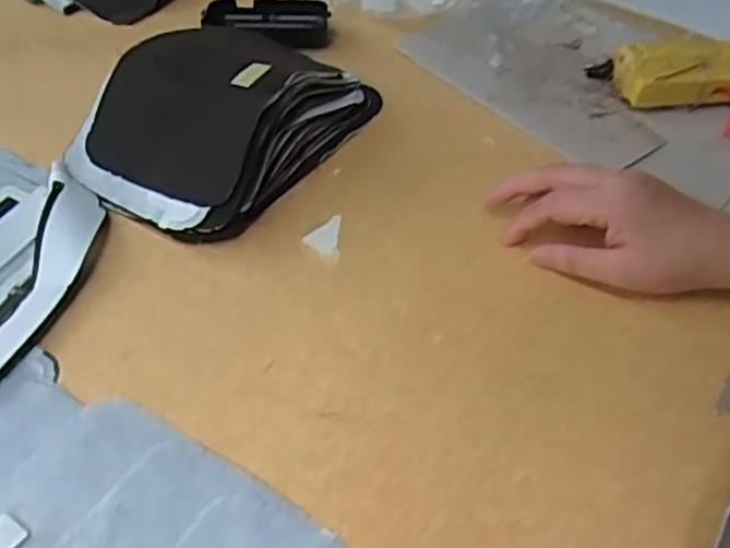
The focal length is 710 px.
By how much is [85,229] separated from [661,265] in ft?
1.222

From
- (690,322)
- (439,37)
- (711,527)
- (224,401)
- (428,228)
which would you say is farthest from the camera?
(439,37)

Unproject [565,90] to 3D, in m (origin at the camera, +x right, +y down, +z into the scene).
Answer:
(0.169, -0.154, 0.595)

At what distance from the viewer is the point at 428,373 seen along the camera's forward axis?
418 mm

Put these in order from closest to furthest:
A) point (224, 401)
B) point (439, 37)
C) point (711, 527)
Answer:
1. point (711, 527)
2. point (224, 401)
3. point (439, 37)

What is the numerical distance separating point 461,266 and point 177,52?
0.248 meters

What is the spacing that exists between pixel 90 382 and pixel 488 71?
0.415m

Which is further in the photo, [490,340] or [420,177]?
[420,177]

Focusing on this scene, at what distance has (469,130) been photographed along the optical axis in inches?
22.29

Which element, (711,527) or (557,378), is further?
(557,378)

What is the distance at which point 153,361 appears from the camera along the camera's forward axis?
418 mm

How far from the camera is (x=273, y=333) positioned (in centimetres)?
43.2

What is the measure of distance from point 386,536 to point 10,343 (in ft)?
0.809

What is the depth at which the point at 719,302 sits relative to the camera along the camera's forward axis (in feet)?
1.477

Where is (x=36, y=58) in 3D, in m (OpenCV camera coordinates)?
(-0.311, -0.204, 0.671)

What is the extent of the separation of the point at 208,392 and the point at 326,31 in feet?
1.244

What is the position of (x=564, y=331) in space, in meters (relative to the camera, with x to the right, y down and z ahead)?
(0.122, 0.035, 0.435)

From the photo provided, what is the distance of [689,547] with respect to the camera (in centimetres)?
35.0

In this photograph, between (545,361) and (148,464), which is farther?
(545,361)

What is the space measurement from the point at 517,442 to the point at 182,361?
0.647ft

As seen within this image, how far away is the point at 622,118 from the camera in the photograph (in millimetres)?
570

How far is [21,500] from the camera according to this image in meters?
0.356

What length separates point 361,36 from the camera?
65.5cm
